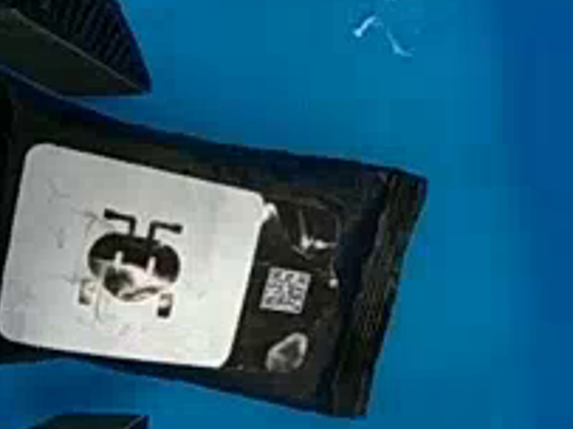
Point to a black packet, then give the depth in mm.
column 119, row 263, 180 mm
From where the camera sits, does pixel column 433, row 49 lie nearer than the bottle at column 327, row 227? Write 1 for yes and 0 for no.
I can't answer that: there isn't a bottle in the photo.
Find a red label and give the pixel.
The camera can't see the red label from here.
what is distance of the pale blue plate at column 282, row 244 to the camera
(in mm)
This photo doesn't show any pale blue plate.
